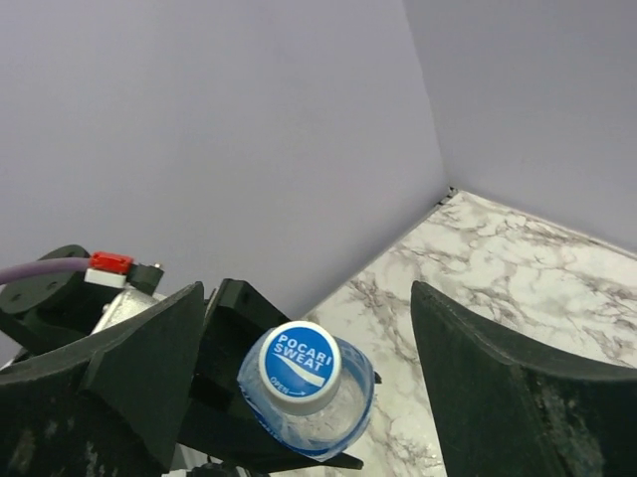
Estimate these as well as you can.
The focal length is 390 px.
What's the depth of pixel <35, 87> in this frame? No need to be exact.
Estimated at 49 centimetres.
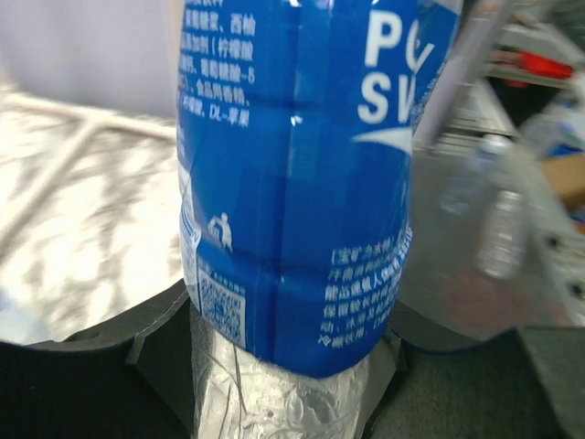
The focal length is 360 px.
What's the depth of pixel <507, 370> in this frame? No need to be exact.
Estimated at 4 centimetres.
